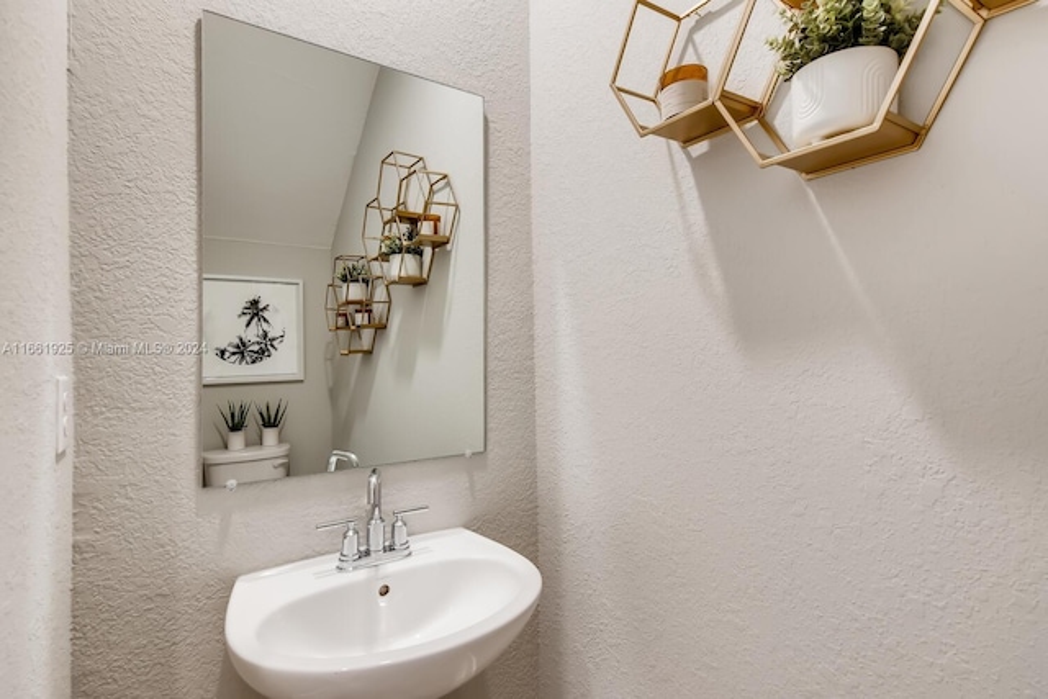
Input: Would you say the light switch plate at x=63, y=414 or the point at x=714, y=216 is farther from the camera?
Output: The point at x=714, y=216
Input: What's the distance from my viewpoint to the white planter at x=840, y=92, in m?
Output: 0.841 metres
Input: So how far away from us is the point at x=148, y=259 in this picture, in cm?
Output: 110.5 centimetres
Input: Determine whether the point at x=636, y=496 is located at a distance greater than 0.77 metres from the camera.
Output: Yes
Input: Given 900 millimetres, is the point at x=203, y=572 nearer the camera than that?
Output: No
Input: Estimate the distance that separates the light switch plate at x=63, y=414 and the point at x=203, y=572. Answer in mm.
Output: 361 millimetres
